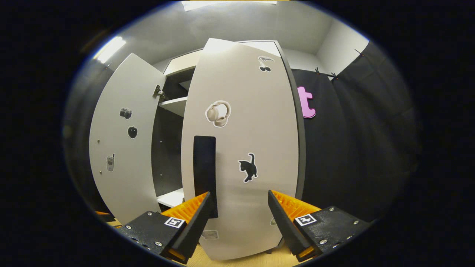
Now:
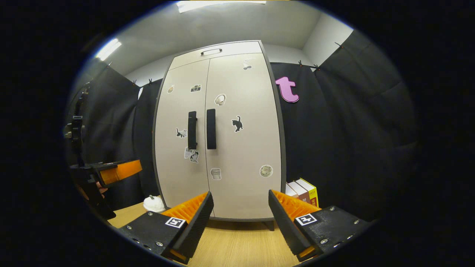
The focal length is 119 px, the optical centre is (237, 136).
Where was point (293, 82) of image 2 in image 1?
[310, 93]
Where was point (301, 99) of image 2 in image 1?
[318, 114]
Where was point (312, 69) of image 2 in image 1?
[330, 78]
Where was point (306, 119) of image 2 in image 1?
[323, 138]
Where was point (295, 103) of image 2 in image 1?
[311, 119]
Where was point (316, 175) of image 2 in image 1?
[325, 199]
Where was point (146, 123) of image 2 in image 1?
hidden
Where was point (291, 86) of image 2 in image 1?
[308, 99]
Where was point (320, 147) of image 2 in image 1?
[334, 169]
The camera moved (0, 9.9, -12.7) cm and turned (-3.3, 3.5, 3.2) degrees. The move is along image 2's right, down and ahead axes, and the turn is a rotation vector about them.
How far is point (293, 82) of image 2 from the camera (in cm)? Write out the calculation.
Same point in image 1: (310, 93)
Lens distortion: too large to triangulate
Depth by eye ≈ 89.5 cm
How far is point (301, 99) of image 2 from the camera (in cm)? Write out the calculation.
Same point in image 1: (318, 114)
Lens distortion: too large to triangulate
Depth by eye ≈ 86.6 cm
